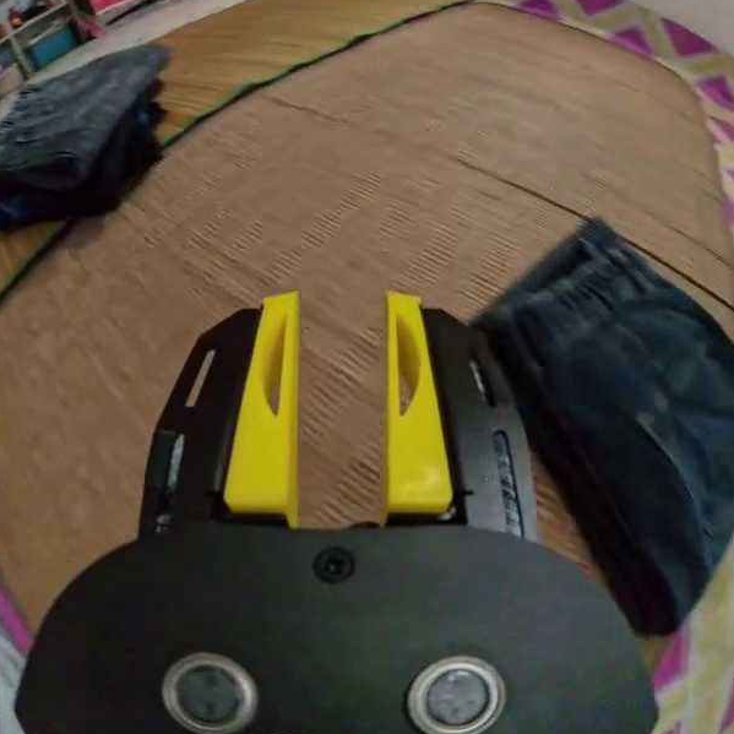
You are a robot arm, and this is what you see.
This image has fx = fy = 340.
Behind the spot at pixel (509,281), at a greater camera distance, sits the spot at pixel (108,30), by 627 millimeters.
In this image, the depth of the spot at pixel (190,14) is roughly 838 millimeters.
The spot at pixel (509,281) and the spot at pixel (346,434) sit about 222 millimeters from each other.
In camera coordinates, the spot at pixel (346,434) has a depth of 283 millimeters.
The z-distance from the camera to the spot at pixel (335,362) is 306 millimeters.
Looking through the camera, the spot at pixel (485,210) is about 370 millimeters away.
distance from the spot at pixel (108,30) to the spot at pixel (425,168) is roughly 2331 millimeters
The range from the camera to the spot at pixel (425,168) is 396 millimeters.
